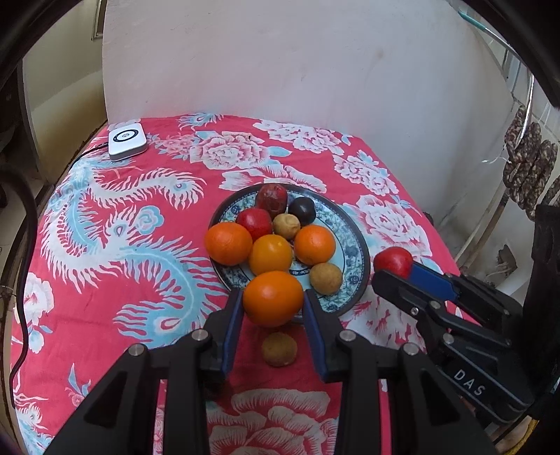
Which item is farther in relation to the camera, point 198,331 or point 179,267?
point 179,267

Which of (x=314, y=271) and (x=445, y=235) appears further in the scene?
(x=445, y=235)

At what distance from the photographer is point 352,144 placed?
40.6 cm

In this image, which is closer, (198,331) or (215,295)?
(198,331)

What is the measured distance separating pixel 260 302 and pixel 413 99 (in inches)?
22.39

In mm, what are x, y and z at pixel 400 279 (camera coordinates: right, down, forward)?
(82, 25, 115)

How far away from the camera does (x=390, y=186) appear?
32.5 centimetres

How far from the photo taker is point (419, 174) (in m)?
0.562

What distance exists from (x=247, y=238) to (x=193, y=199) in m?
0.096

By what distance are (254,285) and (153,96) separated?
0.382m

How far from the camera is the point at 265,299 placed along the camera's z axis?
0.346 feet

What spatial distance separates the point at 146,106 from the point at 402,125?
1.903 feet

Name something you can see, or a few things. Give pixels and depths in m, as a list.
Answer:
- red floral tablecloth (123, 245): 0.159 m
- dark plum (303, 211): 0.197 m
- apple (393, 261): 0.127 m
- blue patterned plate (354, 245): 0.202 m

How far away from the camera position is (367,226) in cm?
24.0

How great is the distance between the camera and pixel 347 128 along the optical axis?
1.359ft

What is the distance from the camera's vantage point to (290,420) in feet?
0.345

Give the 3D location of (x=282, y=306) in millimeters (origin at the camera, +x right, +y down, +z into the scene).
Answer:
(6, 35, 106)

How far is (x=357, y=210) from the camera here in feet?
0.839
